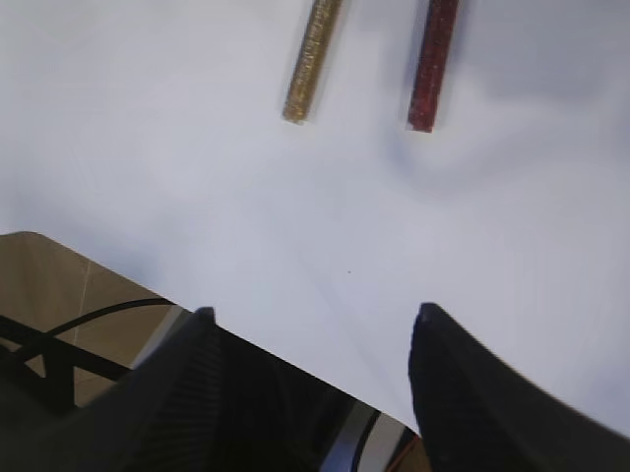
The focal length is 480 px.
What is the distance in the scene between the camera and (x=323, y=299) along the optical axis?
31.6 centimetres

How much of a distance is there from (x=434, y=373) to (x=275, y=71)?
0.757ft

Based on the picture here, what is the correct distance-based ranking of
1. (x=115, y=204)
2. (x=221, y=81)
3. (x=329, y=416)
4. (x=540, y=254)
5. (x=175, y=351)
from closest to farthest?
1. (x=175, y=351)
2. (x=540, y=254)
3. (x=221, y=81)
4. (x=115, y=204)
5. (x=329, y=416)

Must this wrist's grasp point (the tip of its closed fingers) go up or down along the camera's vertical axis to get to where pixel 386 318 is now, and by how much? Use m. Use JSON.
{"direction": "down", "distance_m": 0.038}

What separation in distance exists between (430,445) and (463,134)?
19.2cm

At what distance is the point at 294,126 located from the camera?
29.4 cm

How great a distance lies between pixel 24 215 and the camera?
39.1 centimetres

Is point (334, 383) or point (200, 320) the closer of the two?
point (200, 320)

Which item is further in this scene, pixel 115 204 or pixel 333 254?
pixel 115 204

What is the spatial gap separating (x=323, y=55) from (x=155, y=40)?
0.119 m

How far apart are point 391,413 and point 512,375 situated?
257mm

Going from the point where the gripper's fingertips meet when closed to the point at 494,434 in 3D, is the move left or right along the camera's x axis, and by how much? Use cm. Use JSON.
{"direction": "right", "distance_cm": 2.7}

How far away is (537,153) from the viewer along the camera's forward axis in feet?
0.827

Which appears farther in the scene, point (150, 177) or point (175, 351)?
point (150, 177)

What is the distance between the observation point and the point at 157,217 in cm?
34.6

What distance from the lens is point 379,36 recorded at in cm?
26.5

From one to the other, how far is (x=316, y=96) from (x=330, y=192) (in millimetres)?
57

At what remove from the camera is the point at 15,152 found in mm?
378

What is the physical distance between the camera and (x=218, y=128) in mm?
313

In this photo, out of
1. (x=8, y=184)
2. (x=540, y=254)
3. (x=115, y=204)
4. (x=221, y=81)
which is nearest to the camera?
(x=540, y=254)

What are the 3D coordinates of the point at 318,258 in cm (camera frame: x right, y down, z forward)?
(0.1, 2.6, 31.0)

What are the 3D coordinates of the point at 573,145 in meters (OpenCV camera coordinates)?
(0.129, -0.037, 0.246)

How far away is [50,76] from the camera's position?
0.349 metres

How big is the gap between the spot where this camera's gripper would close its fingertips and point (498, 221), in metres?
0.179

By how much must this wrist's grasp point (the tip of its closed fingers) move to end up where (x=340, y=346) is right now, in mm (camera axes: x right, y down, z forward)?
(16, 60, 200)

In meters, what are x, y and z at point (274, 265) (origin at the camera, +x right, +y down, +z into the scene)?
(-0.029, 0.032, 0.323)

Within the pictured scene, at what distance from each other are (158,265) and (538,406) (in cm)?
31.9
